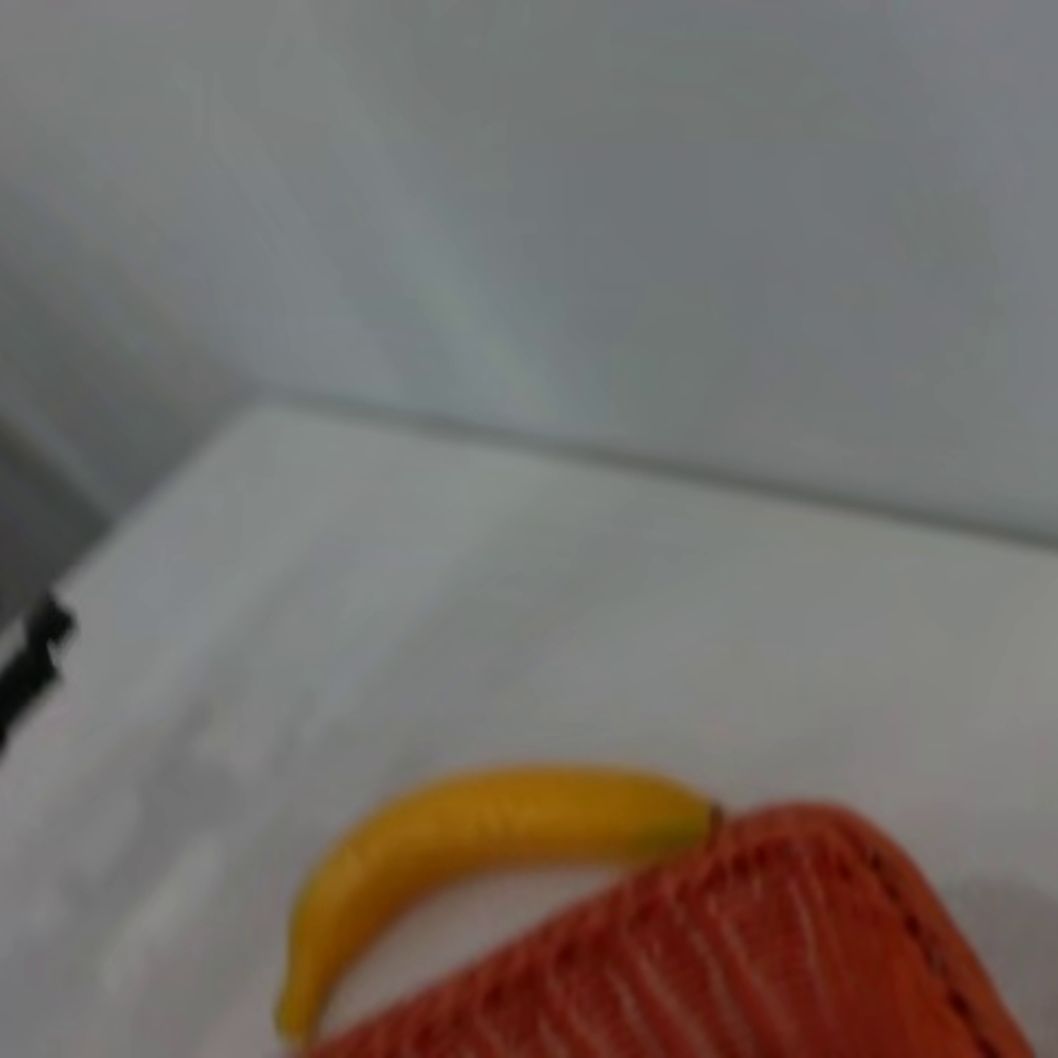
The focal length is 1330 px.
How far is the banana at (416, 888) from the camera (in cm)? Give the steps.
Real size ≈ 15.9 cm
Opposite edges: (286, 957), (639, 772)
Size in the image = √((639 - 286)² + (957 - 772)²) = 399 px
Depth = focal length × real size / size in the image = 1330 × 15.9 / 399 = 53.0 cm
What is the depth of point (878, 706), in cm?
48.9
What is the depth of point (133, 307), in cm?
90.1
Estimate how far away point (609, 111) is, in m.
0.47
